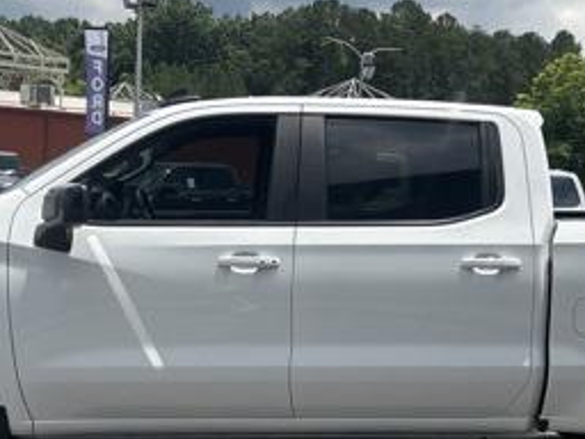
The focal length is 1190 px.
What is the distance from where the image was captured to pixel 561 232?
5489 millimetres

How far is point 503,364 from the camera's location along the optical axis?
5.39m

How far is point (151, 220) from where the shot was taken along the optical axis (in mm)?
5390

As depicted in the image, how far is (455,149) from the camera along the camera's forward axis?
560 cm

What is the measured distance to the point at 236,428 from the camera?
5390 mm

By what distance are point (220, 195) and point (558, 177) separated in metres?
9.82

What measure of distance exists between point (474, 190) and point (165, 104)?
4.99 feet

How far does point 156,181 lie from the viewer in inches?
216

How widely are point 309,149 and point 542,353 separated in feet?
4.65

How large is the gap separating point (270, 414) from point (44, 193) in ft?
4.65

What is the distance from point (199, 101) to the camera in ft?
18.2

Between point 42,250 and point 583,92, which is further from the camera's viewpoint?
point 583,92

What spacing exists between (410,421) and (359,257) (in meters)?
0.80

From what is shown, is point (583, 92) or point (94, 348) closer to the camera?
point (94, 348)

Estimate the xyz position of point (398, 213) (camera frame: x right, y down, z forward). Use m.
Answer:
(0.49, -0.02, 5.46)

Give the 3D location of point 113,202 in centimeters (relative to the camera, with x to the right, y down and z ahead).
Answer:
(-81, -8, 546)

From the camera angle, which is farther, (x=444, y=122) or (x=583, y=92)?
(x=583, y=92)

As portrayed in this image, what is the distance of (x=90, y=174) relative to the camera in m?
5.47

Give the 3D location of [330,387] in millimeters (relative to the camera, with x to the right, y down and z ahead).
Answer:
(170, 757, 5344)

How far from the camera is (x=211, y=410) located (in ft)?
17.5

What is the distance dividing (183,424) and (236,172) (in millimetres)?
1174
